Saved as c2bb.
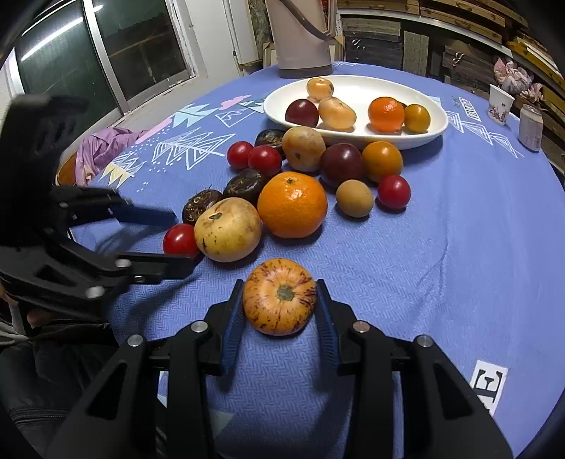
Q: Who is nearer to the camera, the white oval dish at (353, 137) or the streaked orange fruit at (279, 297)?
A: The streaked orange fruit is closest.
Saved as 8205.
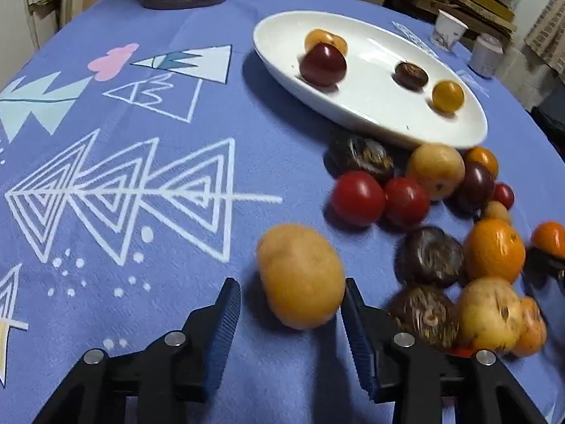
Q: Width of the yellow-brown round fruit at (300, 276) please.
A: Around 3.2 cm across.
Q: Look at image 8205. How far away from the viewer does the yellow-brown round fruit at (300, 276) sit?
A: Maybe 9.8 cm.
